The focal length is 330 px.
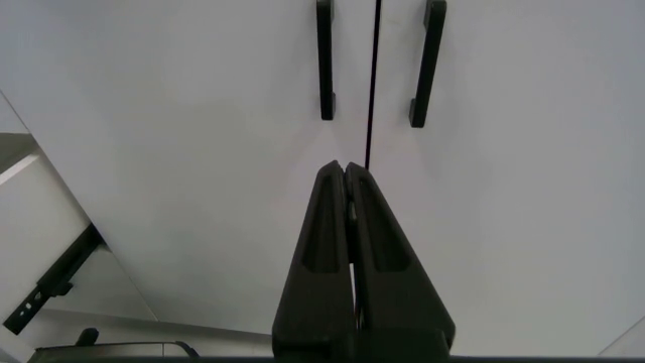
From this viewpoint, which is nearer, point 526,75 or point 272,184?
point 526,75

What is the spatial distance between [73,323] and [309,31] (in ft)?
2.599

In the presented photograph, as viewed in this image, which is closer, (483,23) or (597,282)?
(483,23)

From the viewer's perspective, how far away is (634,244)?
0.405m

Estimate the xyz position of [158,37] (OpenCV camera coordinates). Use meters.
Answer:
(-0.143, -0.127, 0.289)

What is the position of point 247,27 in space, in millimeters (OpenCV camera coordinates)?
(-61, -130, 276)

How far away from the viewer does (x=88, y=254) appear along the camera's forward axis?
47.6 cm

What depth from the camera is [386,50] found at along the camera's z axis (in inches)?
11.18

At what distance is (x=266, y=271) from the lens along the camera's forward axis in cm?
51.3

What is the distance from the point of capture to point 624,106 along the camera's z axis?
0.967 feet

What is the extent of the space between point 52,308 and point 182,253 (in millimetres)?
446

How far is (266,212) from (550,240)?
0.366 metres

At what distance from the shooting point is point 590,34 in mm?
256

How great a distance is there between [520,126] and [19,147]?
22.55 inches

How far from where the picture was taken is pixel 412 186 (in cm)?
38.0

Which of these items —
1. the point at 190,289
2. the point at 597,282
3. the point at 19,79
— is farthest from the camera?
the point at 190,289

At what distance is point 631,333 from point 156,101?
769 mm

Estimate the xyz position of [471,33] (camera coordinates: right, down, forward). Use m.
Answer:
(0.123, -0.120, 0.265)

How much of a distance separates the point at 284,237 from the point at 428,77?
0.925ft

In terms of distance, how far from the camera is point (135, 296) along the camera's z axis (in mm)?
623

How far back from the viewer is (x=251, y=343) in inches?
25.84

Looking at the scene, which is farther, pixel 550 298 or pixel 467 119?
pixel 550 298

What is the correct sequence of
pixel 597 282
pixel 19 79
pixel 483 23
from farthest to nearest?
1. pixel 597 282
2. pixel 19 79
3. pixel 483 23
